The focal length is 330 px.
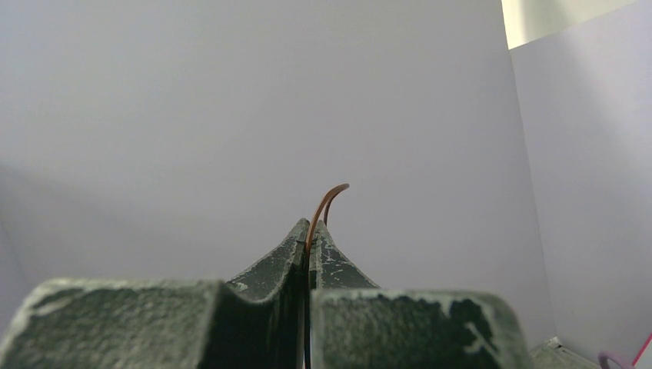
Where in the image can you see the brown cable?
[326,201]

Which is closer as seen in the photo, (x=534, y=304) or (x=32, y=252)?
(x=32, y=252)

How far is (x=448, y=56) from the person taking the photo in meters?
0.830

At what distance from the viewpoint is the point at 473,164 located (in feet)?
2.868

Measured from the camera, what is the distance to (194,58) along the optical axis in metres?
0.652

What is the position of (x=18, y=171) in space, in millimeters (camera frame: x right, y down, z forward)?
(-541, -27, 579)

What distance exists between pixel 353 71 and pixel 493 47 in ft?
1.346

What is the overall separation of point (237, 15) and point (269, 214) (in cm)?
41.6

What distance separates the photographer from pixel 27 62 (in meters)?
0.572

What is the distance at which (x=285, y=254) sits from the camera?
0.100 metres

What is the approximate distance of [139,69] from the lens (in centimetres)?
62.5

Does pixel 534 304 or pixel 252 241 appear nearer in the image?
pixel 252 241

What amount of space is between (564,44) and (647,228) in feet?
1.467

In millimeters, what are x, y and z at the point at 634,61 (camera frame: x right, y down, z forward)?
(615, -248, 654)

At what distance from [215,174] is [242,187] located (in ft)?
0.201

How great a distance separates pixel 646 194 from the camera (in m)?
0.698

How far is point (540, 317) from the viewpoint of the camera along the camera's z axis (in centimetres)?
99.1
